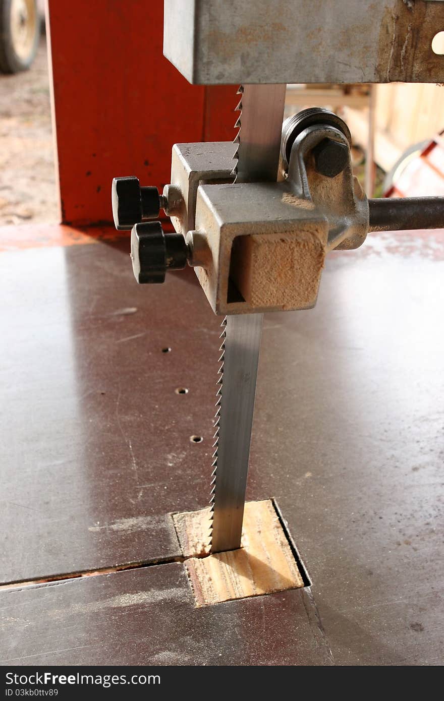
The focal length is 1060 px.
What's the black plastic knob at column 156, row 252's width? 3.9 cm
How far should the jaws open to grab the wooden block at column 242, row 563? 7.6 cm
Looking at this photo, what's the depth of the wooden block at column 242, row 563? 83.5 cm
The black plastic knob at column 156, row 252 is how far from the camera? 66.2 cm
